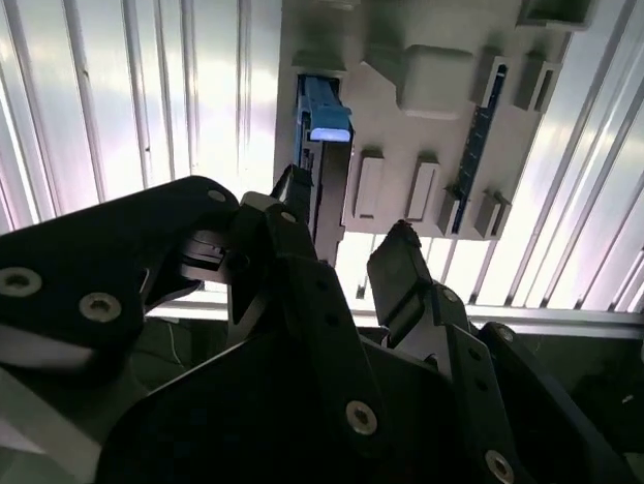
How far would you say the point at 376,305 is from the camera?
0.139 metres

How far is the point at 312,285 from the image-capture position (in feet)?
0.285

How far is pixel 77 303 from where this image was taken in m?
0.063

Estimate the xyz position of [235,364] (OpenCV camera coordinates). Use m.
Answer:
(-0.015, 0.022, 0.072)

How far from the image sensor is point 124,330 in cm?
6.3

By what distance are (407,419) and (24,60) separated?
364mm

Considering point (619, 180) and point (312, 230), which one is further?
point (619, 180)

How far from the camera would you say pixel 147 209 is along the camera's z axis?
89 millimetres

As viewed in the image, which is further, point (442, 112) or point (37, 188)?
point (37, 188)

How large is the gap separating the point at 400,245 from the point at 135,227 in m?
0.089

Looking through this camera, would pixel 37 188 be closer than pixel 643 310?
Yes

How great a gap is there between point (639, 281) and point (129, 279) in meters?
0.514

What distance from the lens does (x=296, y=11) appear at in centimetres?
28.5

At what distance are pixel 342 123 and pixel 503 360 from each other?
0.109 meters

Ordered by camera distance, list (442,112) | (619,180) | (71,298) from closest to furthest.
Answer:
(71,298)
(442,112)
(619,180)

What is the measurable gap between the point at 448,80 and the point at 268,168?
19.8 centimetres

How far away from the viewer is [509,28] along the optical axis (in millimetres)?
295

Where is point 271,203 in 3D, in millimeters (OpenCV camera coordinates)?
(-15, -11, 121)

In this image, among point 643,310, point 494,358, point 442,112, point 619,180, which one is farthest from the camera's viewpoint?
point 643,310

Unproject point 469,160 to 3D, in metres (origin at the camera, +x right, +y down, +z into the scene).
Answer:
(0.119, -0.065, 0.329)

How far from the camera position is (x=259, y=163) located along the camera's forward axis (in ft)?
1.134

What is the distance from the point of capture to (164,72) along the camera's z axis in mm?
307

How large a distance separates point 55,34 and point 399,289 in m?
0.314
